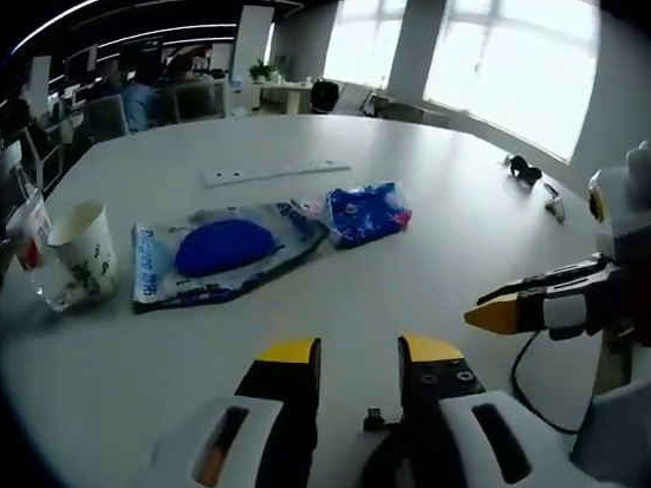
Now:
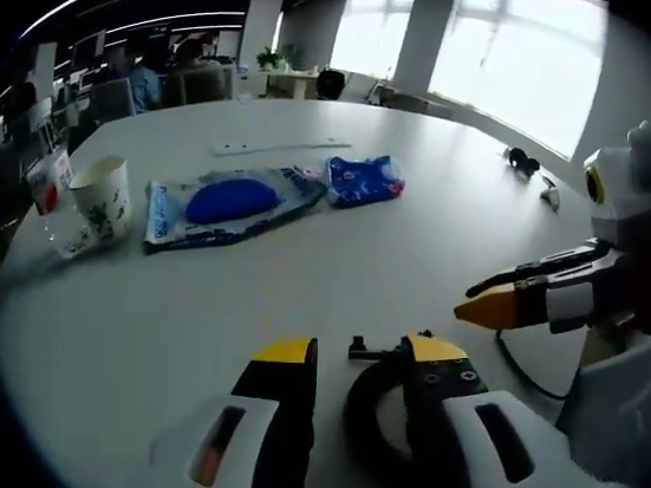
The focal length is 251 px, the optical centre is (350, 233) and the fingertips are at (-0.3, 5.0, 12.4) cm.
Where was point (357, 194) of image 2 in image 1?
[361, 231]
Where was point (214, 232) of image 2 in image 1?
[207, 287]
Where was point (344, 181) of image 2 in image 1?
[346, 216]
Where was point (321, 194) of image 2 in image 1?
[323, 236]
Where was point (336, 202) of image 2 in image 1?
[339, 243]
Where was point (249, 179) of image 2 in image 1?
[243, 219]
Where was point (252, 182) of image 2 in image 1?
[245, 223]
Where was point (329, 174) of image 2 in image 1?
[329, 210]
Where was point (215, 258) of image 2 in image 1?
[211, 315]
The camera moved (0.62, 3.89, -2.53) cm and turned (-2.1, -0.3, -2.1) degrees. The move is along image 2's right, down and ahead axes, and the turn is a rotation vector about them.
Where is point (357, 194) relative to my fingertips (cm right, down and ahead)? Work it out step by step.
Match in image 1: (361, 231)
Lens distortion: small
Without the rotation = (361, 231) rotated by (2.1, 0.3, 2.1) degrees = (363, 222)
Parallax in y = 222 - 194 = 28 px
Pixels from centre = 222 - 233 = -11 px
Depth = (focal length * move down - pixels from centre * move ahead) / parallax = (251 * 3.89 - (-11) * (-2.53)) / 28 = (976.39 - 27.83) / 28 = 948.56 / 28 = 33.9 cm
Right of the camera = (x - centre x) * depth / focal length = (357 - 350) * 33.9 / 251 = 0.9 cm
Down from the camera = (y - centre y) * depth / focal length = (194 - 233) * 33.9 / 251 = -5.3 cm
Offset = (right, down, depth) - fingertips = (0.9, -5.3, 33.9) - (-0.3, 5.0, 12.4) = (1.2, -10.3, 21.5) cm
Would the fingertips close on that exact spot? no
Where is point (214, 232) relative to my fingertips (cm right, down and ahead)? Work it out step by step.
Match in image 1: (207, 287)
Lens distortion: too large to triangulate
Depth: about 22.6 cm
Right of the camera: about -13.7 cm
Down from the camera: about -0.1 cm
Offset = (right, down, depth) - fingertips = (-13.7, -0.1, 22.6) - (-0.3, 5.0, 12.4) = (-13.4, -5.1, 10.2) cm
Would the fingertips close on that exact spot? no
